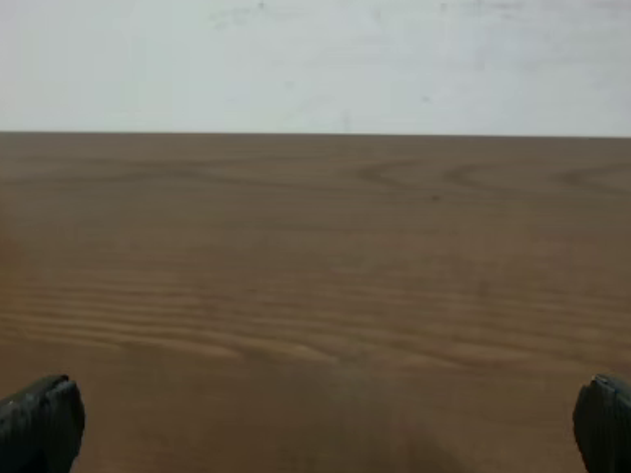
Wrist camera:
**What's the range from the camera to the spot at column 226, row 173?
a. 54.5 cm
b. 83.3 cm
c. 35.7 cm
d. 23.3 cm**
a. 54.5 cm

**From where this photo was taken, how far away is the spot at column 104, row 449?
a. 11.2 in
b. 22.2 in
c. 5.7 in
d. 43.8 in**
a. 11.2 in

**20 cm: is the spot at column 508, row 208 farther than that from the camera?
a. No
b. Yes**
b. Yes

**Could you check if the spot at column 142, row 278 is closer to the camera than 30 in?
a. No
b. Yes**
b. Yes

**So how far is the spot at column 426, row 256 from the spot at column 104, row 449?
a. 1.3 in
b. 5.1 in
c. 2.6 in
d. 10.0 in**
d. 10.0 in

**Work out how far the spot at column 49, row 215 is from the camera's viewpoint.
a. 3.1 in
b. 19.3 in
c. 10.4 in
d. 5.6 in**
b. 19.3 in

